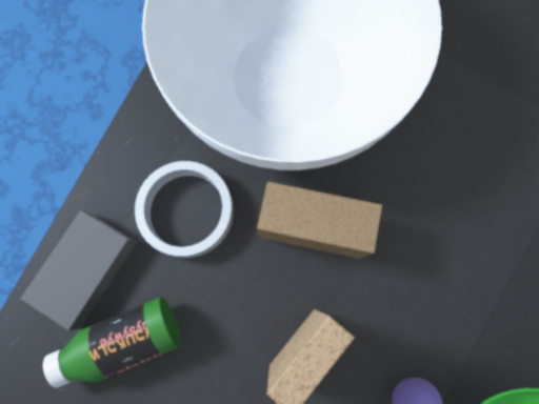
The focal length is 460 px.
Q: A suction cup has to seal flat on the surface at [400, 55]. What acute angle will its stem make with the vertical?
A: 54°
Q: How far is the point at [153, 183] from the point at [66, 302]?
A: 5.3 inches
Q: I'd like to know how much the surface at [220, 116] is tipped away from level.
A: 40°
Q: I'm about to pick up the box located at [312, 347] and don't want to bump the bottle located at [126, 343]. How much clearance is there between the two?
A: 3.3 inches
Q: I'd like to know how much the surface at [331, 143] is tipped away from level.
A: 42°
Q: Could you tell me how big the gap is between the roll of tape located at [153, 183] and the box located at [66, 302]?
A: 0.5 inches
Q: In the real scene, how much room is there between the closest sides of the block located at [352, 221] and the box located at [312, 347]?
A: 2.2 inches
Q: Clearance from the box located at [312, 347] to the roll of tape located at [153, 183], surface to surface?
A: 4.4 inches
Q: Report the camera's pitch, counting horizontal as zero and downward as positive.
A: 79°
